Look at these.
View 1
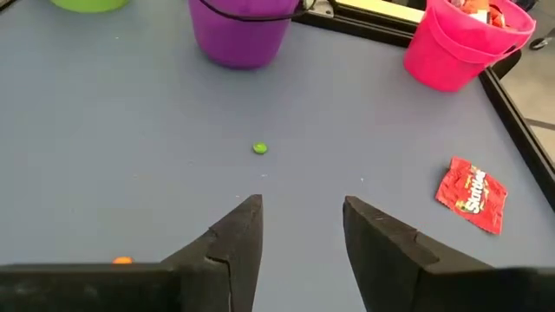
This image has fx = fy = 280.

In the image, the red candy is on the right.
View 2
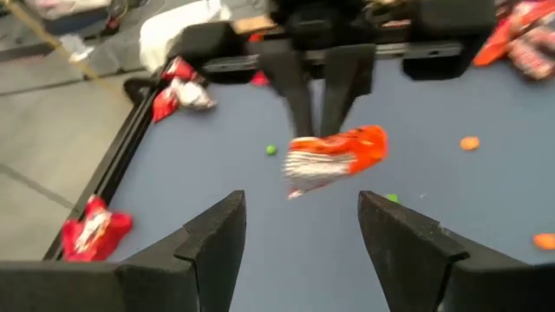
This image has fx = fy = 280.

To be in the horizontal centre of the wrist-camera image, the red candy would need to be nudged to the right.
